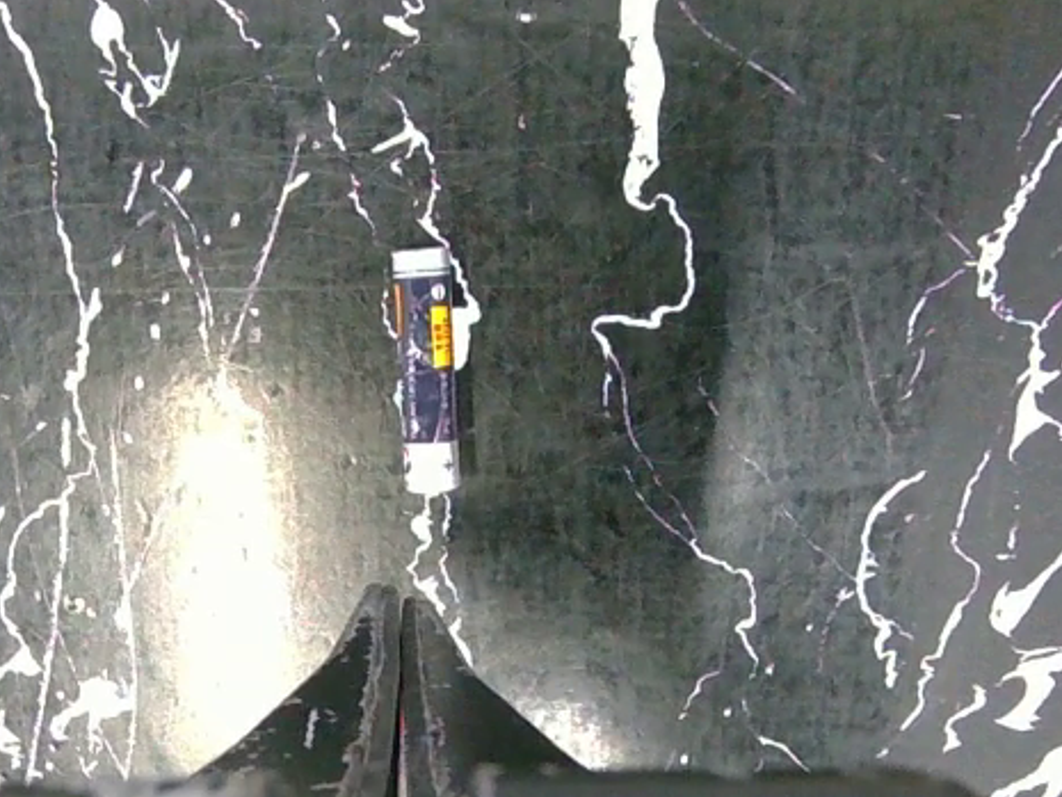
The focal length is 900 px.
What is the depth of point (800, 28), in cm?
14.0
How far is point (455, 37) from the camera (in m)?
0.148
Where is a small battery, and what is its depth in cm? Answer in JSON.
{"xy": [421, 270], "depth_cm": 15.0}
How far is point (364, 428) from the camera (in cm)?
16.7
